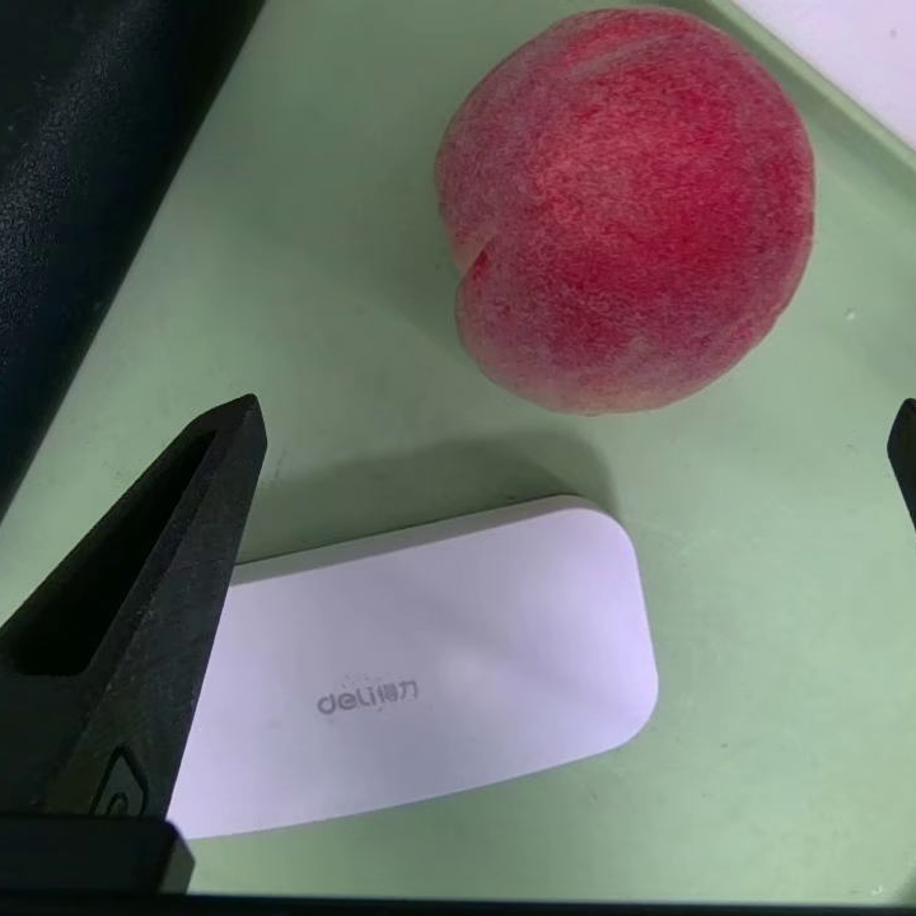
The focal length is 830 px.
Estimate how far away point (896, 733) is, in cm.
22.5
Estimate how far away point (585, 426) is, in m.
0.202
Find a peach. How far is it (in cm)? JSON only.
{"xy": [627, 210], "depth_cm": 12.6}
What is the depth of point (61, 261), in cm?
15.7
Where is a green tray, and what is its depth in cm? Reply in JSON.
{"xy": [826, 713], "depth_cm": 22.2}
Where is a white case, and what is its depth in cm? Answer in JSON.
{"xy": [447, 674], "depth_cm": 18.2}
